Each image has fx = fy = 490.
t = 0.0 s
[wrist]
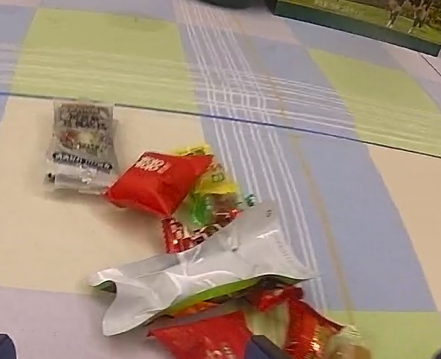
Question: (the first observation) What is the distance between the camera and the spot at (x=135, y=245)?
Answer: Its depth is about 27.3 centimetres.

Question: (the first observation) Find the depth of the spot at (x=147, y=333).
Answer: Its depth is about 23.2 centimetres.

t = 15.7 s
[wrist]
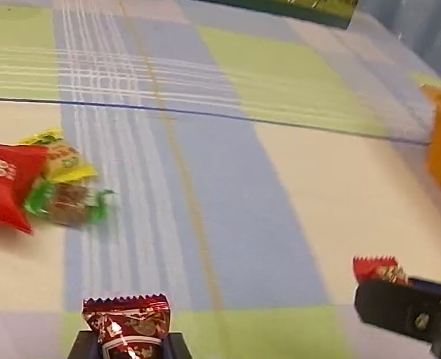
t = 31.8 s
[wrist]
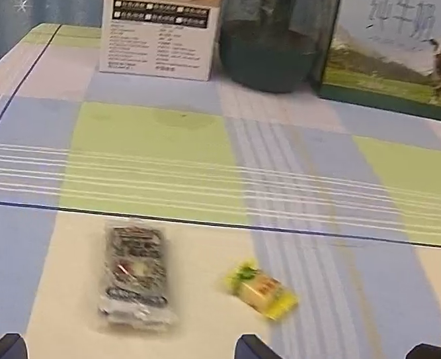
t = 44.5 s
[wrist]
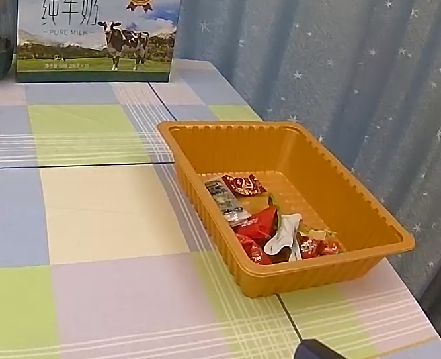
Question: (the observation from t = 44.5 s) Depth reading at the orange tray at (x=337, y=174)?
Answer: 62.1 centimetres from the camera.

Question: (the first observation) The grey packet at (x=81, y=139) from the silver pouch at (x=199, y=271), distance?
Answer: roughly 12.0 centimetres

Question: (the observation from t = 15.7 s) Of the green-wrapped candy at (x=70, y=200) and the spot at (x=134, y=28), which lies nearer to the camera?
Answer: That's the green-wrapped candy at (x=70, y=200).

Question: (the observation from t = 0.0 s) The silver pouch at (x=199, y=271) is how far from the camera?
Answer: About 23.8 centimetres.

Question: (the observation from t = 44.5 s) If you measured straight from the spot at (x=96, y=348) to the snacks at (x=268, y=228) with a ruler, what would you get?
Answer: Just about 23.5 centimetres.

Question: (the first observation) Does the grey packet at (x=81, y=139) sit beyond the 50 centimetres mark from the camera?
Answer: no

